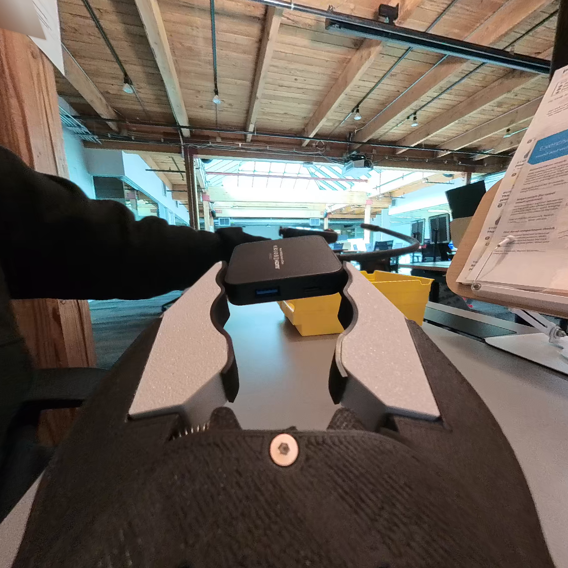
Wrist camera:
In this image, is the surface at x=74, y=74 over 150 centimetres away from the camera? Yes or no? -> yes
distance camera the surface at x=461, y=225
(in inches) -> around 71.2 inches
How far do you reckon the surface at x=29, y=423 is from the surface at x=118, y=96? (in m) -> around 5.362 metres
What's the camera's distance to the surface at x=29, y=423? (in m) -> around 0.319 metres
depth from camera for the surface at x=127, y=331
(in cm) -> around 270.1 centimetres
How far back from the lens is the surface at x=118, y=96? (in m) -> around 3.884 metres
